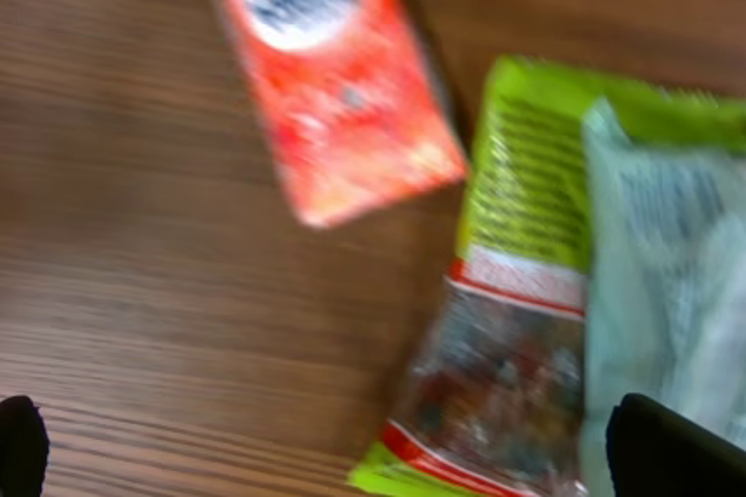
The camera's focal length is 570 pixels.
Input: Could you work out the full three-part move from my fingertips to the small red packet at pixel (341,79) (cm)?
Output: Right: 0 cm, up: 4 cm and forward: 9 cm
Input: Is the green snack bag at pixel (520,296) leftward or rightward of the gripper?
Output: Right
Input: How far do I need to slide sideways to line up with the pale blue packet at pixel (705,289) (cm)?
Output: Right: 11 cm
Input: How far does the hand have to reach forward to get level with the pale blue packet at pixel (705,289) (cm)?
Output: Around 7 cm
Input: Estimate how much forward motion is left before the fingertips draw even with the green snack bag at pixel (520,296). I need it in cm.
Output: Around 9 cm
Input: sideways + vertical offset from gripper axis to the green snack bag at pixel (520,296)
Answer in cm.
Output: Right: 6 cm and down: 3 cm
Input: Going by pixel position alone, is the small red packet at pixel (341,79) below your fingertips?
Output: No
